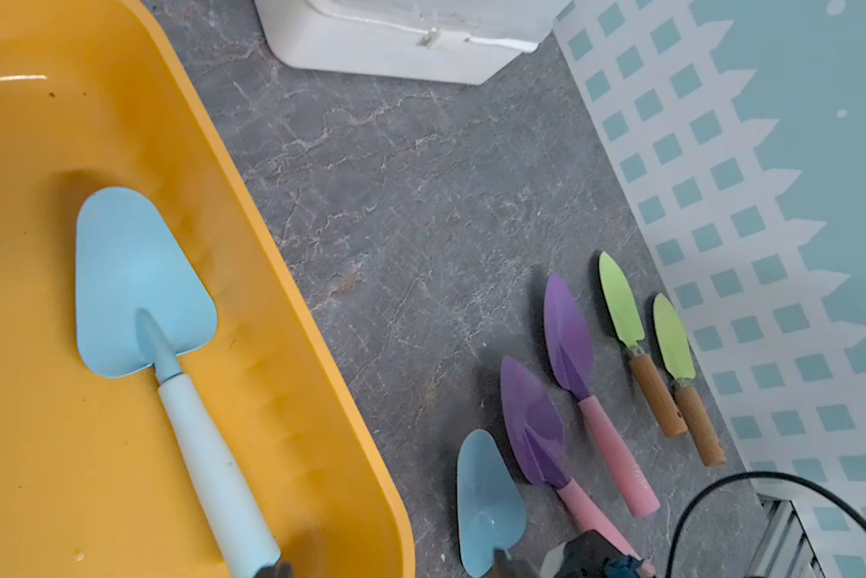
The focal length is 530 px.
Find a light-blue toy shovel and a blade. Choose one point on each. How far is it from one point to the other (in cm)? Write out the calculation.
Light-blue toy shovel: pixel (148, 316), depth ≈ 29.1 cm
Blade: pixel (666, 322), depth ≈ 62.9 cm
Offset across the image ≈ 46.2 cm
Depth offset = 62.9 - 29.1 = 33.8 cm
Straight-line distance = √(offset across the image² + depth offset²) = √(46.2² + 33.8²) = 57.2 cm
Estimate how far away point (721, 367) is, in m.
0.720
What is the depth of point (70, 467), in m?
0.251
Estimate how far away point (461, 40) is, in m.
0.443
